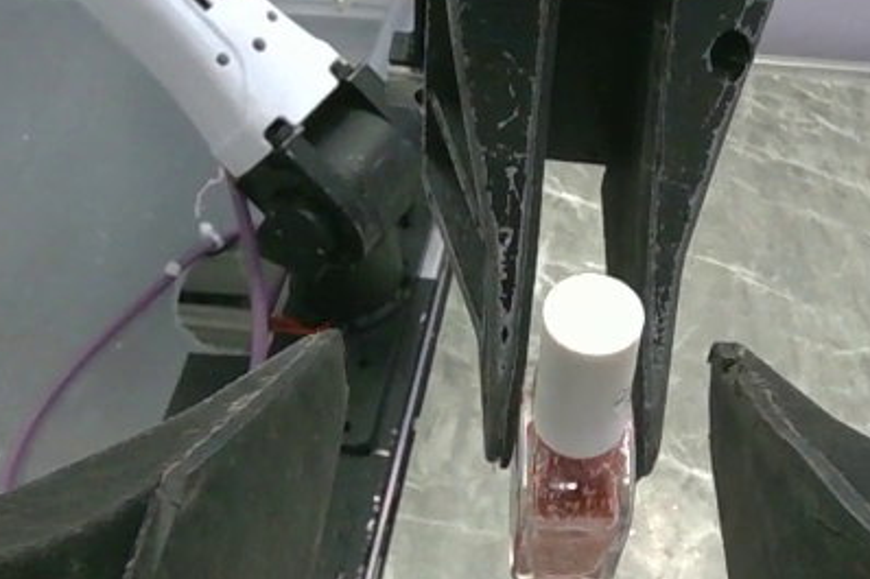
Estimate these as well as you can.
Exceeds 2.7 cm in width: the white cap at column 591, row 306?
Answer: no
